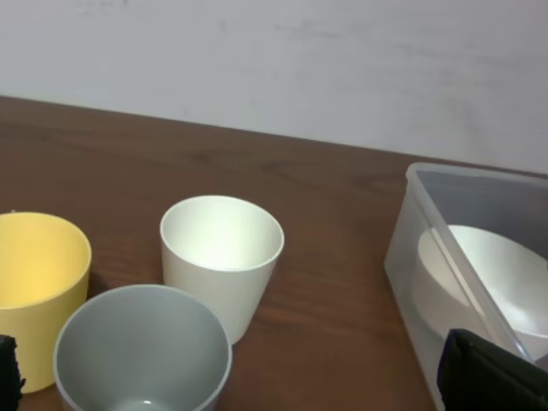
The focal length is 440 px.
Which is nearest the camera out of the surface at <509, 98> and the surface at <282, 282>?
the surface at <282, 282>
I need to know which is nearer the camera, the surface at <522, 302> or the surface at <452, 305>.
the surface at <452, 305>
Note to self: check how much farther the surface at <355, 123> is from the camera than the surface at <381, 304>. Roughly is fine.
roughly 24 cm
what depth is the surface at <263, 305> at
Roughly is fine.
roughly 34 cm
